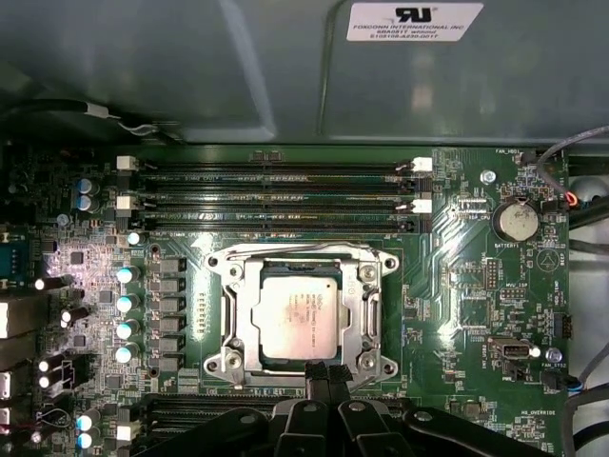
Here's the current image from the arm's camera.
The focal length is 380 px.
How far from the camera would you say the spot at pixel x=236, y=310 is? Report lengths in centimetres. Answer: around 19.7 cm
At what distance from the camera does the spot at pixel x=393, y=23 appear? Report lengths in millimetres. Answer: around 92 mm
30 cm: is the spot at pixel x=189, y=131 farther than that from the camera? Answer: nope
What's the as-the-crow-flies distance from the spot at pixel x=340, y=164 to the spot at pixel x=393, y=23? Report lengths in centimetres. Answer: around 10.9 cm
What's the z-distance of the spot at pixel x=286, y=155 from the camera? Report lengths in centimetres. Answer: around 20.1 cm
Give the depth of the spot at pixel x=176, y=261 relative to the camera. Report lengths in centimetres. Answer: around 19.6 cm
